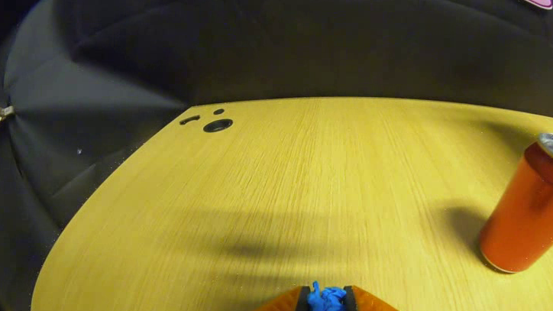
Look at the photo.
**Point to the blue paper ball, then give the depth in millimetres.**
<327, 307>, 102 millimeters

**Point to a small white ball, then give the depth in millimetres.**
The camera can't see the small white ball from here.

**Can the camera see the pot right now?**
no

